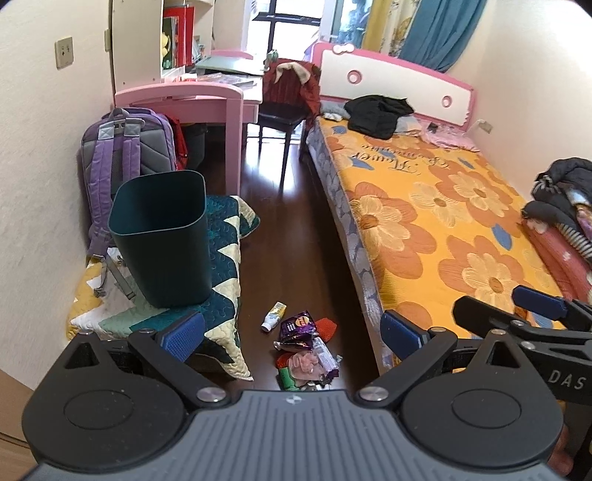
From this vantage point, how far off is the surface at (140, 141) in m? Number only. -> 0.65
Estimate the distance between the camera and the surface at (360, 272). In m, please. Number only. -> 1.02
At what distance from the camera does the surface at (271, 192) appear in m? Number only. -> 1.76
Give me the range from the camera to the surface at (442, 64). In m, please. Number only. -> 1.75
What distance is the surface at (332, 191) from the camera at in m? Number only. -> 1.36
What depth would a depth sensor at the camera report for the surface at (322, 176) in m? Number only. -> 1.54
